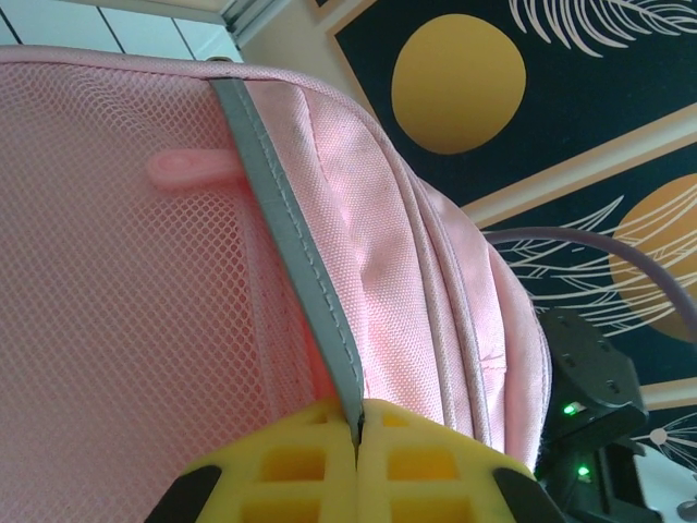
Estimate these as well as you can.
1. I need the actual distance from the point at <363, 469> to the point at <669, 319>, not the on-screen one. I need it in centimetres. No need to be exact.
68 cm
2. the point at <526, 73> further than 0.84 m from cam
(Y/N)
N
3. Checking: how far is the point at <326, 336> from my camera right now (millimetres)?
89 mm
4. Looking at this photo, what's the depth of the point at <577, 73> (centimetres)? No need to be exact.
52 cm
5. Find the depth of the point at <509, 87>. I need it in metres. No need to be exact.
0.56 m
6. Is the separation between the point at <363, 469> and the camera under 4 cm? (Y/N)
N
